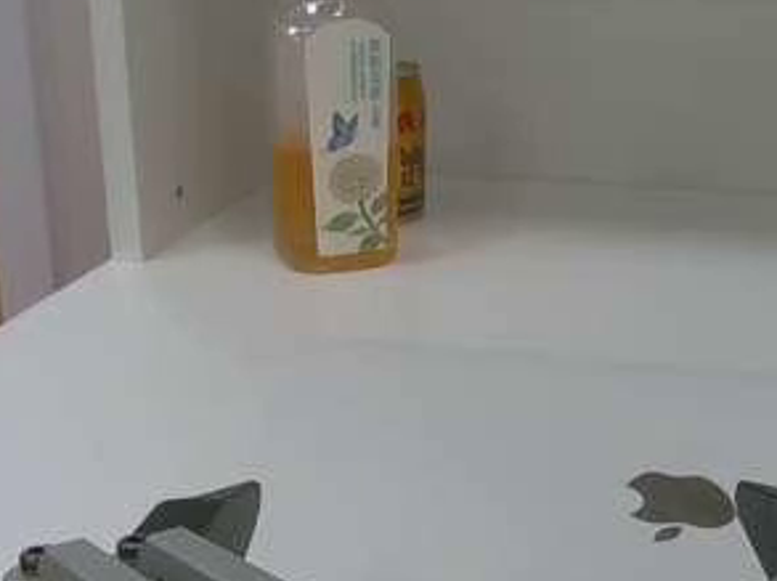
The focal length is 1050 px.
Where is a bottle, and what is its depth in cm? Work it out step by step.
Pixel: (332, 62)
Edges: (274, 63), (393, 63)
Size in the image = 393 − 274 = 119 px
Physical size ≈ 5.9 cm
Depth = focal length × physical size / size in the image = 1050 × 5.9 / 119 = 52.1 cm
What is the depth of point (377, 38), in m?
0.510
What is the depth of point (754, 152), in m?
0.703
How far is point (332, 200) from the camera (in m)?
0.524
